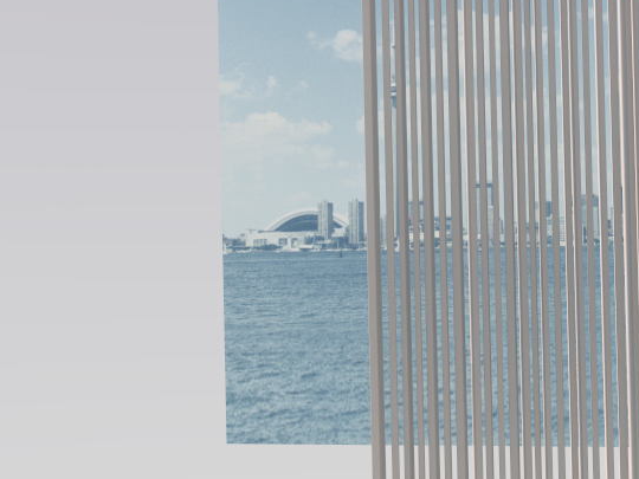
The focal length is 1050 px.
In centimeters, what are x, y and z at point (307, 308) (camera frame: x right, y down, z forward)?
(-38, 214, 3280)

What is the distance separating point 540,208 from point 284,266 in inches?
1216

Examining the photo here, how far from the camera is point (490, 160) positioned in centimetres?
3147

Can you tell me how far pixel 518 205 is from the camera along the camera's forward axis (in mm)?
2122

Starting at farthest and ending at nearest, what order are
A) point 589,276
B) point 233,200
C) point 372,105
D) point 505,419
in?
point 233,200, point 505,419, point 589,276, point 372,105

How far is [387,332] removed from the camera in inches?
1267

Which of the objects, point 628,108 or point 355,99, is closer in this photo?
point 628,108

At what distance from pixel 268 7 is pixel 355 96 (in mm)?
4016

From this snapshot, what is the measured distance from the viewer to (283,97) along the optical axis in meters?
33.1

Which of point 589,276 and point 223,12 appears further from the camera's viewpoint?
point 223,12

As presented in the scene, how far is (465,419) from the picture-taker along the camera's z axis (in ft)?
6.86

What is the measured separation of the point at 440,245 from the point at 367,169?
8.3 inches

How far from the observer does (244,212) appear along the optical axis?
1312 inches

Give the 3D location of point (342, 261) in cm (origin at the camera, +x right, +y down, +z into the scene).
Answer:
(72, 70, 3255)

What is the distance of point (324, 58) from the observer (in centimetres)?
3274

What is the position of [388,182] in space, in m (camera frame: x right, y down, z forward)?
(0.13, -0.11, 2.03)

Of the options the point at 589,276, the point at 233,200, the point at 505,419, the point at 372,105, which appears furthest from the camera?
the point at 233,200

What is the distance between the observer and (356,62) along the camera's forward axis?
107 feet

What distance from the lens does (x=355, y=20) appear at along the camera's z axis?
32531 mm

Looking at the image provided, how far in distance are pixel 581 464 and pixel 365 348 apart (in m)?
30.3

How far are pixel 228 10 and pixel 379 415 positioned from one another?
32.5m

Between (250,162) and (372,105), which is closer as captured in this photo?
(372,105)

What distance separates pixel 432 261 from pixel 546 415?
40cm
